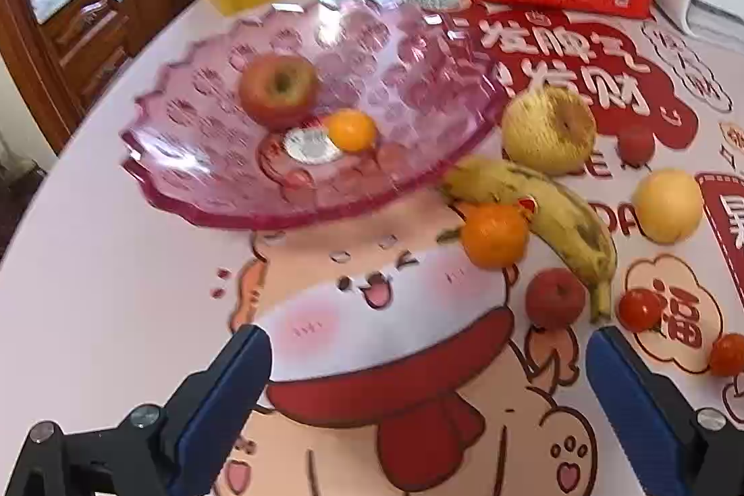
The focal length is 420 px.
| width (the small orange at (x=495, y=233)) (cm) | 4.0 |
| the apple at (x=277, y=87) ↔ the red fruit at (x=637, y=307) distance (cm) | 28.9 |
